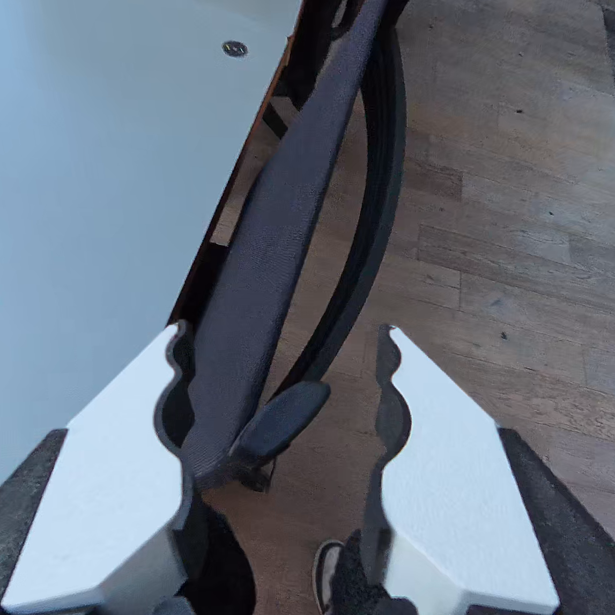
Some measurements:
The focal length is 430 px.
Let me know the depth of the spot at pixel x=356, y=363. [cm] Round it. 130
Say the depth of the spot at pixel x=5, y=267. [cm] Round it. 42
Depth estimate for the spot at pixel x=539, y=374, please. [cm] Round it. 141
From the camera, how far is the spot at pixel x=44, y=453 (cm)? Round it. 8
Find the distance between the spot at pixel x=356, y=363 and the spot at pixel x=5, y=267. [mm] 1009
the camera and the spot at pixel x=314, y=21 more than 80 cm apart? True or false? true
